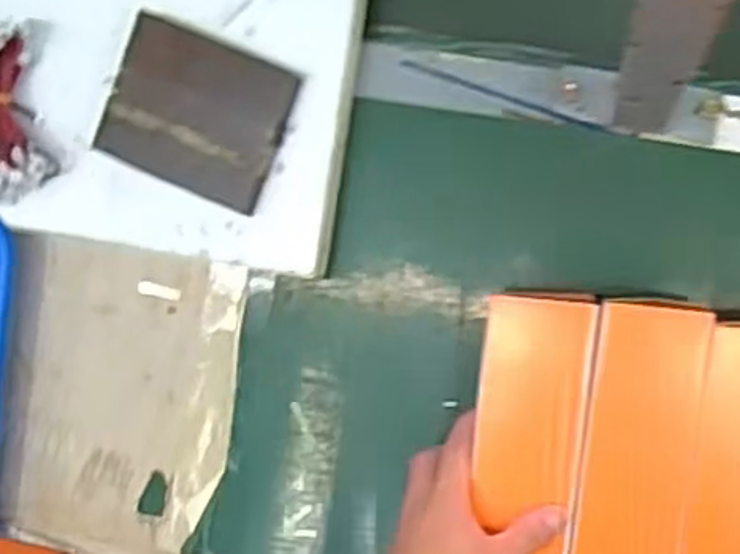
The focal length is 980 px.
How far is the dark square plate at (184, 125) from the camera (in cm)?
55.4
